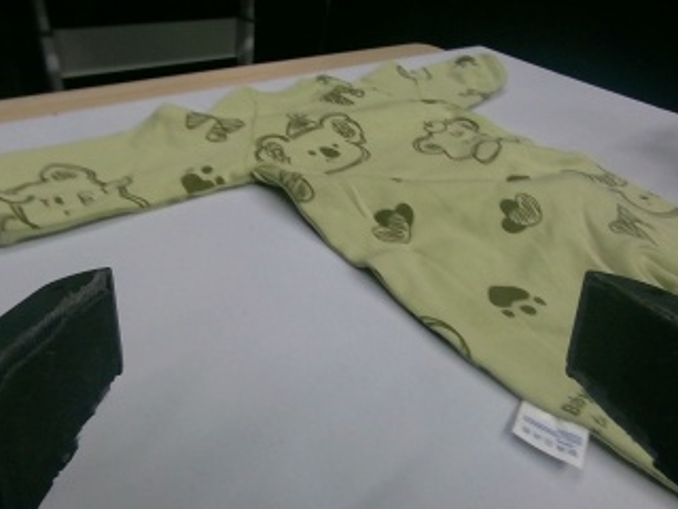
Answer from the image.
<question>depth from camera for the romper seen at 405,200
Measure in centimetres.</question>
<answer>28.7 centimetres</answer>
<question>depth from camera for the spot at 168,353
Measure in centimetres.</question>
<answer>19.0 centimetres</answer>
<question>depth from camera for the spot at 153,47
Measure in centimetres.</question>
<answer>161.9 centimetres</answer>
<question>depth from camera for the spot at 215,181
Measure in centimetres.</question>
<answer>28.5 centimetres</answer>
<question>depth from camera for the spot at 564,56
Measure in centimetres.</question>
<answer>73.4 centimetres</answer>
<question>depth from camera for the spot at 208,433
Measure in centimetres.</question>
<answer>16.6 centimetres</answer>
